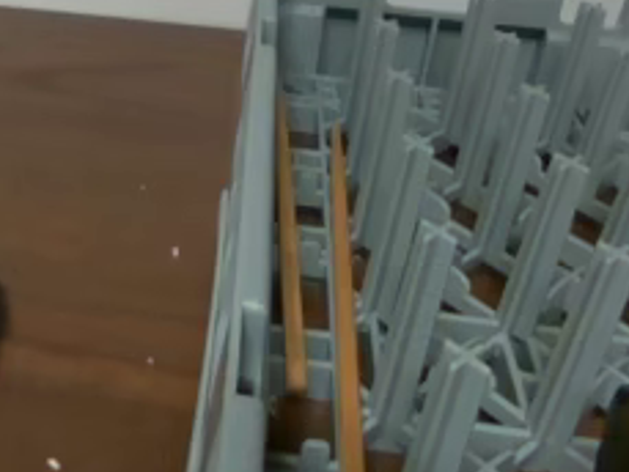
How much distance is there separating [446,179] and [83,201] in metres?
0.18

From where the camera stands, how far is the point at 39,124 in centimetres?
46.8

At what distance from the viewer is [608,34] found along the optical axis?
512 millimetres

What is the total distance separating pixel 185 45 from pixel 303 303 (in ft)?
0.91

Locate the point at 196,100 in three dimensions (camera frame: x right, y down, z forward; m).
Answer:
(-0.069, -0.079, 0.514)

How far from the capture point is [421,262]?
11.05 inches

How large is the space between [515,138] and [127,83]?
0.23 metres

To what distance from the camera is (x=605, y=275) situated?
11.35 inches

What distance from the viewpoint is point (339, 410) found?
1.021 ft

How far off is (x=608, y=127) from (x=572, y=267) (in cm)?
13.0

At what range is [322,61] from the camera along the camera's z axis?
513 mm

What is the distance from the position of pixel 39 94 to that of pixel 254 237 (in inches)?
11.81

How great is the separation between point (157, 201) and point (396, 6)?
0.597ft

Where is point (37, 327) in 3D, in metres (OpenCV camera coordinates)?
(-0.109, 0.037, 0.343)

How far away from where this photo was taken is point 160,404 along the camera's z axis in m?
0.33

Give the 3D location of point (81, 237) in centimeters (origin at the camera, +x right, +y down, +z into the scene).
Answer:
(-10.6, 0.1, 39.5)

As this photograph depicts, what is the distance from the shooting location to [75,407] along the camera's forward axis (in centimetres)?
31.5

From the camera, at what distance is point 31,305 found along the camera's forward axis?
0.35m
